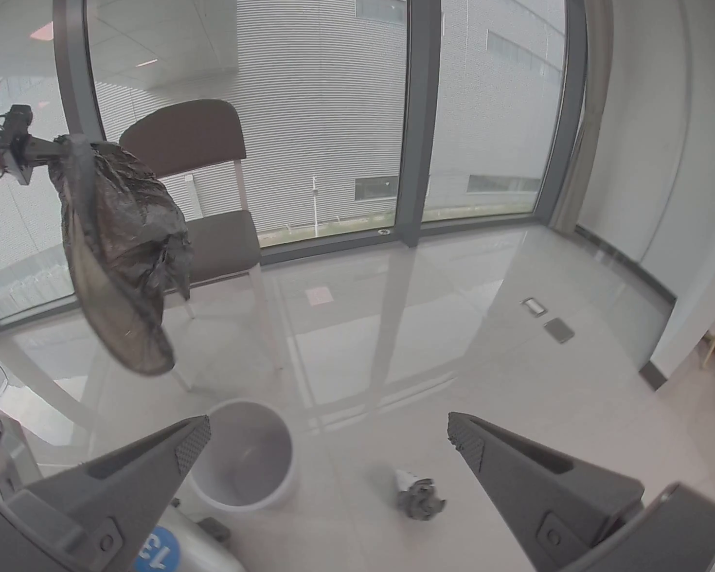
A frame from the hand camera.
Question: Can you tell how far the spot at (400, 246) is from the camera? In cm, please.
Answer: Approx. 149.9 centimeters.

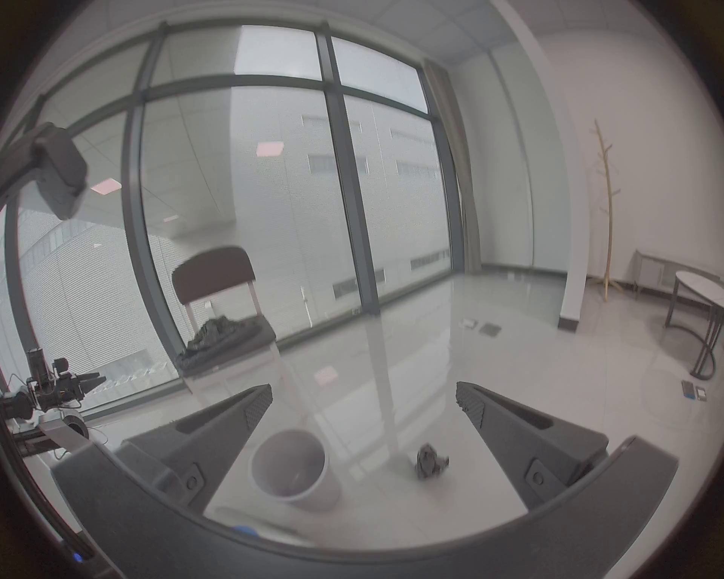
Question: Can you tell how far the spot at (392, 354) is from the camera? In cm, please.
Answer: Approx. 113.5 centimeters.

